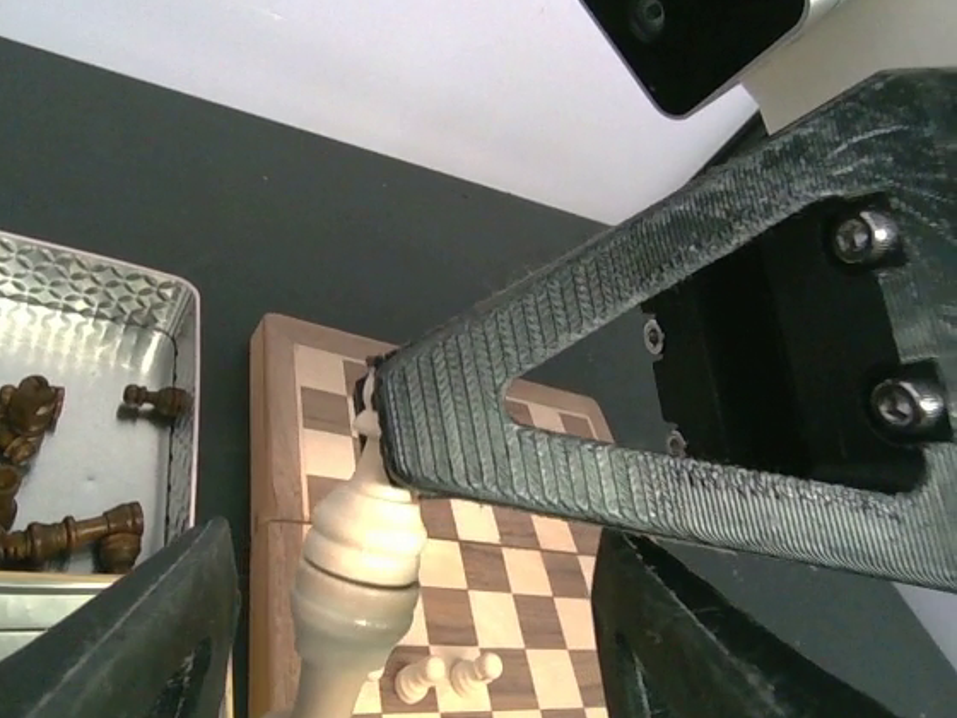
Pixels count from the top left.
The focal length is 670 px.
- Camera frame vertical offset sign from the gripper axis for the board near (506, 575): down
- fingertip-to-board near (506, 575) lateral offset: 5.0 centimeters to the right
- TCP to the board near (506, 575) along tool axis: 21.4 centimeters
